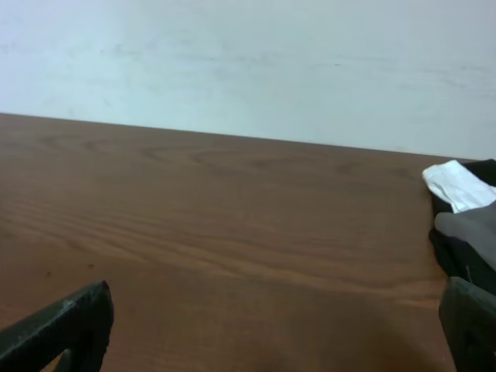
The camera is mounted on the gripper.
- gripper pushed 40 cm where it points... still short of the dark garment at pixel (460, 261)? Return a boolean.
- false
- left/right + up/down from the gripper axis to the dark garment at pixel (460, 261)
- 17.8 cm right; 12.8 cm down
